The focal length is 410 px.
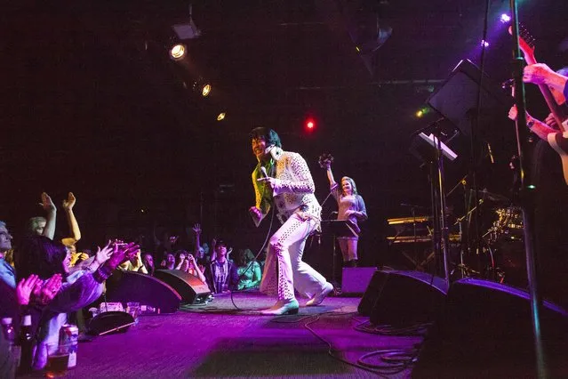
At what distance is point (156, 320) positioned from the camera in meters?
4.24

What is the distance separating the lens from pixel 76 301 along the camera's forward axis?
2596mm

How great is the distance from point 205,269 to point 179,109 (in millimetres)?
3849

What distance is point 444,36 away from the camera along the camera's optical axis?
734 cm

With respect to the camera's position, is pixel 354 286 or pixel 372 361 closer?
pixel 372 361

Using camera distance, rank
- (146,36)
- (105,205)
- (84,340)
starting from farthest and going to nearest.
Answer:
(105,205), (146,36), (84,340)

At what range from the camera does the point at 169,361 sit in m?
2.40

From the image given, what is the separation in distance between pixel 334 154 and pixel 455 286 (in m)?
11.1

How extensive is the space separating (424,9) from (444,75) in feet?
10.1

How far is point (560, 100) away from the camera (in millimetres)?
2639

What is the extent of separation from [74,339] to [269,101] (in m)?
9.27

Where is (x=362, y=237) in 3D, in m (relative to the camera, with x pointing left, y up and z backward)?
(-2.35, -1.43, -12.43)

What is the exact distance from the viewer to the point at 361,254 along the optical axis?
12352 mm

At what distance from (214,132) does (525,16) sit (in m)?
8.00

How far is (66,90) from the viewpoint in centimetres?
763

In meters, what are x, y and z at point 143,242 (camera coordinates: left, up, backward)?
(4.08, -1.54, -12.02)

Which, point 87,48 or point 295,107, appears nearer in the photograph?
point 87,48

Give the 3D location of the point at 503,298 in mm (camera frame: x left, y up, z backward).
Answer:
(-1020, -506, -1922)

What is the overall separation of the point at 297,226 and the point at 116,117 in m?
6.20

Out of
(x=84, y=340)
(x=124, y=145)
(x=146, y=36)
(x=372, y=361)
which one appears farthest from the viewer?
(x=124, y=145)

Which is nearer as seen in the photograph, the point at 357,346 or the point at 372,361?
the point at 372,361

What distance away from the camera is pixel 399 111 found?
1142 cm

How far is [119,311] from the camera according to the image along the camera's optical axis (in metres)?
3.60
